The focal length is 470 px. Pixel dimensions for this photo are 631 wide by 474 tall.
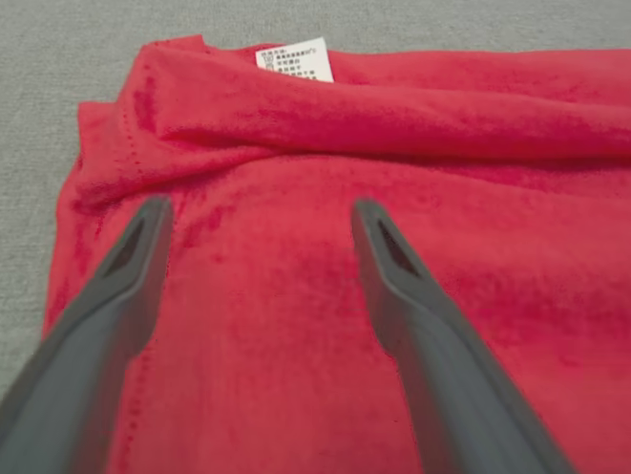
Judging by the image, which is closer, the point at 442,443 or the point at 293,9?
the point at 442,443

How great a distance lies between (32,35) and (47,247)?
0.464ft

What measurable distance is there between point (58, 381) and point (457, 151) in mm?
136

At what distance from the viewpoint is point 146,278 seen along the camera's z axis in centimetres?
8.3

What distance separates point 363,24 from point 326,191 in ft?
0.409

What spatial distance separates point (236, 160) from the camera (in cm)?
14.7

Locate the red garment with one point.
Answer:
[573,262]

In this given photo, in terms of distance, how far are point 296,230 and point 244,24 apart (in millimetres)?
138

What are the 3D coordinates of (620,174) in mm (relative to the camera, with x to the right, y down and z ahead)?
(106, -22, 168)

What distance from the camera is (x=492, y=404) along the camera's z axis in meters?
0.066

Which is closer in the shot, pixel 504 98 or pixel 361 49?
pixel 504 98

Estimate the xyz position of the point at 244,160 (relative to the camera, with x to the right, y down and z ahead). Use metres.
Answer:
(-0.023, -0.025, 0.148)

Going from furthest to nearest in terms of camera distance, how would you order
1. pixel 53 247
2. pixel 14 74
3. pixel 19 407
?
pixel 14 74
pixel 53 247
pixel 19 407

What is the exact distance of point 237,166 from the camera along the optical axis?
0.486 feet

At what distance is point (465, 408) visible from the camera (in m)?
0.067

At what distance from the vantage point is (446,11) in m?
0.242

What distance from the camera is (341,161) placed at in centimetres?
15.3

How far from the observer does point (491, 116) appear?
0.518 feet

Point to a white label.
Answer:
[296,60]
